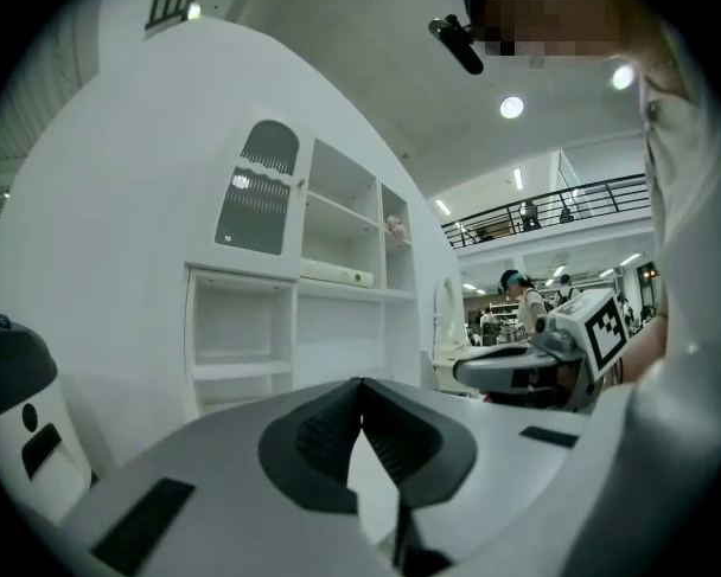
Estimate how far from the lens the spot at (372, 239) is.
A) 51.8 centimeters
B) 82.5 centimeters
B) 82.5 centimeters
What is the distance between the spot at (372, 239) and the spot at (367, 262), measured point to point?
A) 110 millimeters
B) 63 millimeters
A) 110 millimeters
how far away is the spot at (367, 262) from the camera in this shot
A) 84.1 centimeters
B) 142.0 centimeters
A) 84.1 centimeters
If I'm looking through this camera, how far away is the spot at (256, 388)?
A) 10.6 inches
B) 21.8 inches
B) 21.8 inches
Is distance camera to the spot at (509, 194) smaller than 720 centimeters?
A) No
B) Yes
B) Yes
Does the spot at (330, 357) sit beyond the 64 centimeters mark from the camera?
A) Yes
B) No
A) Yes
